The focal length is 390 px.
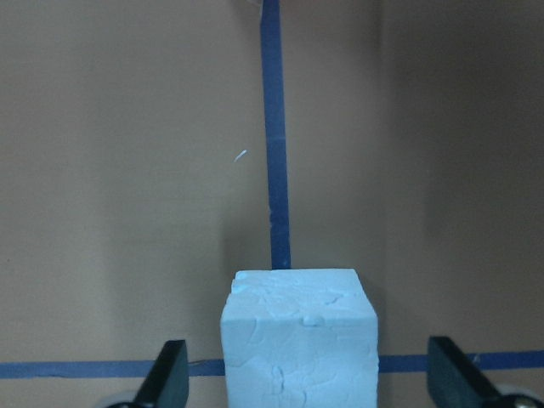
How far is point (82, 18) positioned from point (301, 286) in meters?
0.165

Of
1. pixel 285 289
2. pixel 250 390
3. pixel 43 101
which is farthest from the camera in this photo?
pixel 43 101

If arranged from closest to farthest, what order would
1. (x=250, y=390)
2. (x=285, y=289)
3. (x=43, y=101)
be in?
(x=250, y=390)
(x=285, y=289)
(x=43, y=101)

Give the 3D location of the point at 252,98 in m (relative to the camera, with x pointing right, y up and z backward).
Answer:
(-0.011, 0.052, -0.191)

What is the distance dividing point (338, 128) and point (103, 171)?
0.120 m

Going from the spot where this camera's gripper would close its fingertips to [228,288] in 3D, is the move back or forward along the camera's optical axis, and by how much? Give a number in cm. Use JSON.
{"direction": "forward", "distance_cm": 4.6}

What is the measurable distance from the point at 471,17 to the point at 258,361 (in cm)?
17.8

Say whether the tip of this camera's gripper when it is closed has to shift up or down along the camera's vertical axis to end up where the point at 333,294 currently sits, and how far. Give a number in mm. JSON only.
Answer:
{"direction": "up", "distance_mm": 20}

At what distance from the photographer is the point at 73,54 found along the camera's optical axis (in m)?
0.191

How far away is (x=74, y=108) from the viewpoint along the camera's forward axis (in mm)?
195

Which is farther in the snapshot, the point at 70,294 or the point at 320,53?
the point at 70,294

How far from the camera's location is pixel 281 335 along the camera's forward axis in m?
0.146

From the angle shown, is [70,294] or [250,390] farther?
[70,294]

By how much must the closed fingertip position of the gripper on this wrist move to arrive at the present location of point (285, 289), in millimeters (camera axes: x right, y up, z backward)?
(-8, 20, -14)

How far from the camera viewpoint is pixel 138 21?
188 millimetres

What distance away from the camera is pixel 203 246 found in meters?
0.203

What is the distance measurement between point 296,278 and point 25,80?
0.165 metres

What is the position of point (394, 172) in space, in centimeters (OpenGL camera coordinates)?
(5.9, 1.6, -19.3)

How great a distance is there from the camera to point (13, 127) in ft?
0.650

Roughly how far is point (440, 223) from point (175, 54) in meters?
0.154

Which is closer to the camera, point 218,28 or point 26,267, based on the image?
point 218,28

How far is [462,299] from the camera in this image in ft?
0.661

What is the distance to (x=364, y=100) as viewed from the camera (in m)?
0.189

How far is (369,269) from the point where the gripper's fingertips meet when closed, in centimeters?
6.0

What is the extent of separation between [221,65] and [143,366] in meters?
0.164

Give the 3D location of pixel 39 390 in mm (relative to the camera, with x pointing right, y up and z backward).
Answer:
(-131, -104, -220)

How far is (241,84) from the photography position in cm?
19.0
